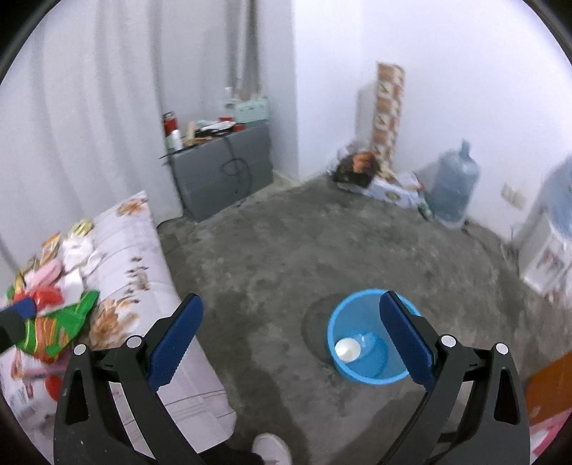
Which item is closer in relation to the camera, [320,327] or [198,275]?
[320,327]

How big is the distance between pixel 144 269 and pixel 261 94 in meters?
1.167

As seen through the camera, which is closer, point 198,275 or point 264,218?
point 198,275

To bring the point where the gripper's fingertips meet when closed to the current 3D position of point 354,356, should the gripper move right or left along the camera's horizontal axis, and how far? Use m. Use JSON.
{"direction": "right", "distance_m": 0.179}

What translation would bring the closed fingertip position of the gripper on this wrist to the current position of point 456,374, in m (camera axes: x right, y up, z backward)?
(0.051, -0.006, 0.085)

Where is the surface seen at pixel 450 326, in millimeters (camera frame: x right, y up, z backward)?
(594, -330, -615)

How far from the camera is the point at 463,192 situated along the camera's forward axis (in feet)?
2.985

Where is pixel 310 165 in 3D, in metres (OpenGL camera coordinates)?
(0.121, 0.462, -1.362)

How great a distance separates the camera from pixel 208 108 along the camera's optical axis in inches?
42.38

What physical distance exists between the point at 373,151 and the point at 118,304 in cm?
142.8

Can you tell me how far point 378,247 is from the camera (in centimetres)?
93.5

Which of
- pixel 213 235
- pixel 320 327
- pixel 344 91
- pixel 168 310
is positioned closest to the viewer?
pixel 168 310

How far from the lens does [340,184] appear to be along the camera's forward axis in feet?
4.209

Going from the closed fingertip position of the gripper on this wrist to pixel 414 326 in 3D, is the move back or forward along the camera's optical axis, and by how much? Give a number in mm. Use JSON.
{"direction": "back", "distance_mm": 57}

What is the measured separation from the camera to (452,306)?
2.211ft

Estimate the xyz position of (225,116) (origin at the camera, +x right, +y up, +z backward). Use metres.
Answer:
(-0.388, 0.707, -1.110)

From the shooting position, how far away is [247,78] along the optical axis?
3.592 feet

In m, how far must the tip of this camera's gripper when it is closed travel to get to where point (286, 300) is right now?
0.656

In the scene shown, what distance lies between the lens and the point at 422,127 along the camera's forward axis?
3.420 ft

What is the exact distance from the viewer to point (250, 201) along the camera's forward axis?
48.98 inches

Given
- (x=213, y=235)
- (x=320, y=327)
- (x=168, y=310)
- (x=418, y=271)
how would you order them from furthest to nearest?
(x=213, y=235), (x=418, y=271), (x=320, y=327), (x=168, y=310)

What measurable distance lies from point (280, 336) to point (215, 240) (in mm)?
562

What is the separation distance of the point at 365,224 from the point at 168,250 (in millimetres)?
983

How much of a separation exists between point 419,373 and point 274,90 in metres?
1.367

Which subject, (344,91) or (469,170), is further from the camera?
(344,91)

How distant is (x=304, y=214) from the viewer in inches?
44.46

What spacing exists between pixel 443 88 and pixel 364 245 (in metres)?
1.041
